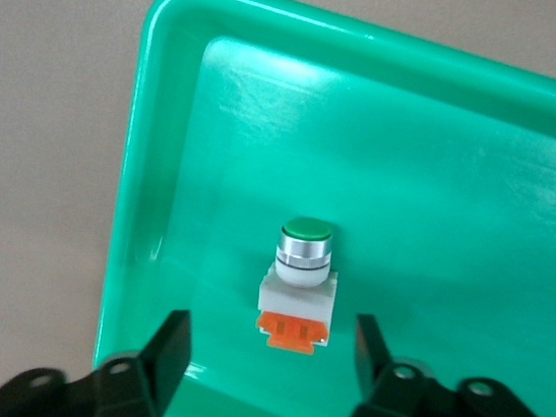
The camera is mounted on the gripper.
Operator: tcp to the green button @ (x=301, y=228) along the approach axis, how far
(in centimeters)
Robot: 4.0
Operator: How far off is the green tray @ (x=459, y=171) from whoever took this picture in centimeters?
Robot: 19.0
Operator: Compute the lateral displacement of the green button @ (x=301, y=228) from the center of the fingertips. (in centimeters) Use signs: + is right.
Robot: 1.2
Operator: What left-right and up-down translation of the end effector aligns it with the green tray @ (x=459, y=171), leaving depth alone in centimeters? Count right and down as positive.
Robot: 8.9, -7.2
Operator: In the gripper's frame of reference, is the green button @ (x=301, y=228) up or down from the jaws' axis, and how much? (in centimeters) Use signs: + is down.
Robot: -4.3
